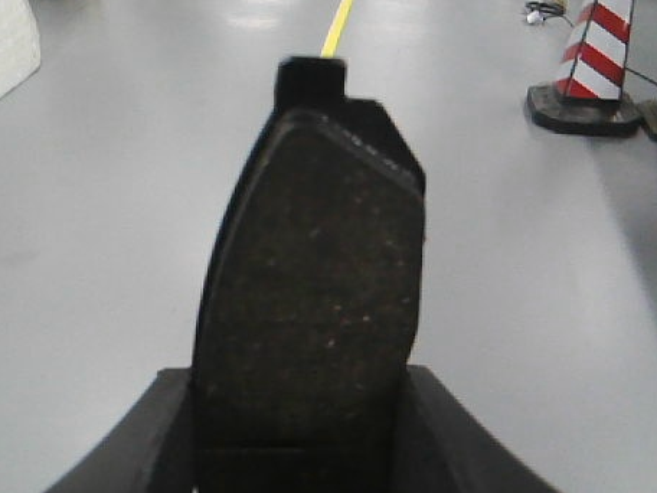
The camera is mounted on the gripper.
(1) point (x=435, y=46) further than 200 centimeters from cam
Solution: Yes
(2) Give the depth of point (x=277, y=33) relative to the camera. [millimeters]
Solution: 3409
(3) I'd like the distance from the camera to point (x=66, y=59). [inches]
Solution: 119.7
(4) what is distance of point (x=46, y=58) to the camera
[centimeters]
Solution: 305.1
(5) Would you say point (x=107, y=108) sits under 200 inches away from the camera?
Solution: Yes
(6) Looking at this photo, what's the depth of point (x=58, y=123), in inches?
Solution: 98.9
